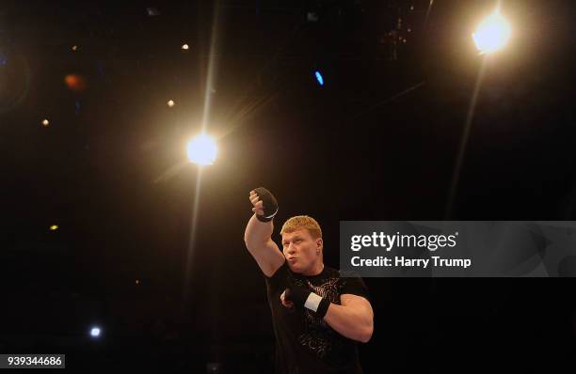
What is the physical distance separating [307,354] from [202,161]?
398cm

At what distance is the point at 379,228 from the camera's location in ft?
24.7

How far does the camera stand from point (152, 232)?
297 inches

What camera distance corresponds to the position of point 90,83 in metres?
5.88

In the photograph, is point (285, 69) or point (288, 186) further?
point (288, 186)

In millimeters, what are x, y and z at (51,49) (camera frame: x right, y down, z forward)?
(-2864, -1668, 5367)

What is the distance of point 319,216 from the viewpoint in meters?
7.77

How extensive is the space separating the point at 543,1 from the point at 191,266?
635 cm

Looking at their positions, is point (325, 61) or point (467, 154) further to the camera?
point (467, 154)

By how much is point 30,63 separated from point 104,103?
1034 millimetres

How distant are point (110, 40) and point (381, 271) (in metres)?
5.34

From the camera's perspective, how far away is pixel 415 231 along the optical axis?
751 cm

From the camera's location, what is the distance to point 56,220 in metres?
7.02

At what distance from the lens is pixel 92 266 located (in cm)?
750

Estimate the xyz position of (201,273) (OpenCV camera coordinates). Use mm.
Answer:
(-1511, 1528, 7785)

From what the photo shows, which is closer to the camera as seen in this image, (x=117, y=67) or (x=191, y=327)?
(x=117, y=67)

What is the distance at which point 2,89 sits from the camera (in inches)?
219

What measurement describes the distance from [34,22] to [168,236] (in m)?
3.76

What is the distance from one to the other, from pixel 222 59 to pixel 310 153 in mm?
2064

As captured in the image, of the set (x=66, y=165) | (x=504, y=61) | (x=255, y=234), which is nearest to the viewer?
(x=255, y=234)

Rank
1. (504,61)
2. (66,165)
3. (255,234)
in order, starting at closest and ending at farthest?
(255,234) → (504,61) → (66,165)

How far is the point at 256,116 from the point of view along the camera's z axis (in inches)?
249

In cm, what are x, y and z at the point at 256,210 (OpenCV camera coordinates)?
(-21, 16, 293)
